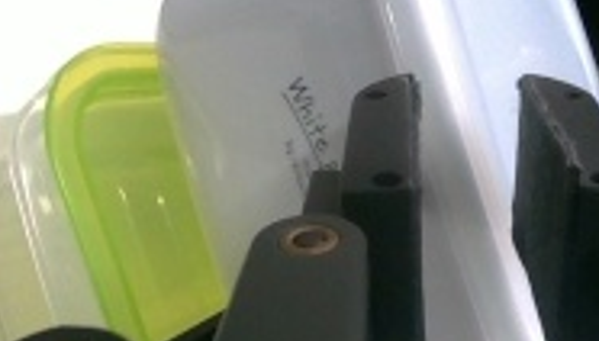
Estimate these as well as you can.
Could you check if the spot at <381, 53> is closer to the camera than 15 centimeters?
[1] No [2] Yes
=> 2
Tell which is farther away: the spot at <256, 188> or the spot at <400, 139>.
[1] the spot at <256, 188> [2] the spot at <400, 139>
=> 1
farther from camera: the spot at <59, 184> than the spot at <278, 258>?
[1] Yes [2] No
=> 1
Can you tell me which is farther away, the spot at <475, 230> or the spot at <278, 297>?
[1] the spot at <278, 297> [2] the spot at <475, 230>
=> 2
